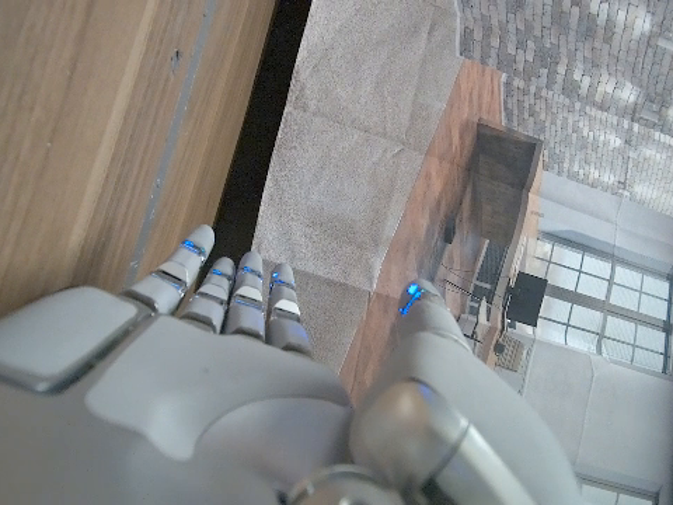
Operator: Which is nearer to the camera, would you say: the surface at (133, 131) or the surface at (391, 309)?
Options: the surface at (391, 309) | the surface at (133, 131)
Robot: the surface at (133, 131)
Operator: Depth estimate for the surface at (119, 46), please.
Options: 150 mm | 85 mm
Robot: 150 mm
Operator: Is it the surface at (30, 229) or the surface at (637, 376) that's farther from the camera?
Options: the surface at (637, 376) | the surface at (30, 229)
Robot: the surface at (637, 376)
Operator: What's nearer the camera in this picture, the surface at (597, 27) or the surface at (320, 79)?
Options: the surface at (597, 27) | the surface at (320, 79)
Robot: the surface at (320, 79)
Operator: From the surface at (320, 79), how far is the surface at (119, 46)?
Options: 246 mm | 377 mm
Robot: 377 mm
